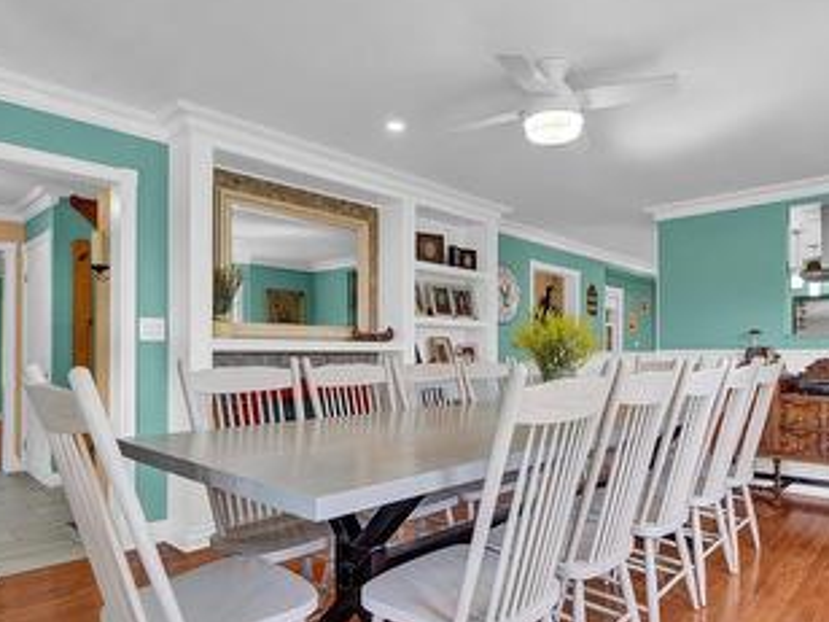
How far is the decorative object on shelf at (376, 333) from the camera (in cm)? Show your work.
Edges: (352, 336), (395, 333)
Physical size ≈ 31.0 cm
Size in pixels = √((395 - 352)² + (336 - 333)²) = 43 px
Focal length ≈ 570 px
Depth = focal length × physical size / size in pixels = 570 × 31.0 / 43 = 410.9 cm
